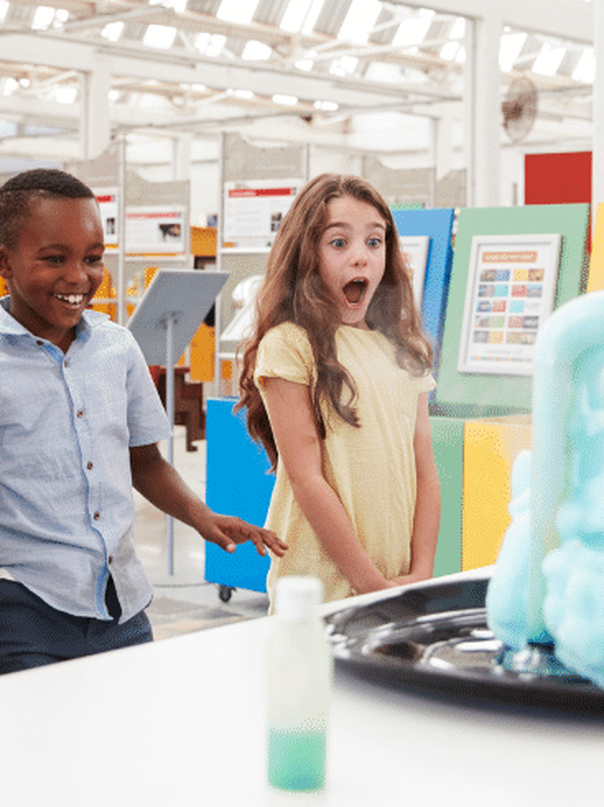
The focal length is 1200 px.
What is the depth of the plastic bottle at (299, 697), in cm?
84.5
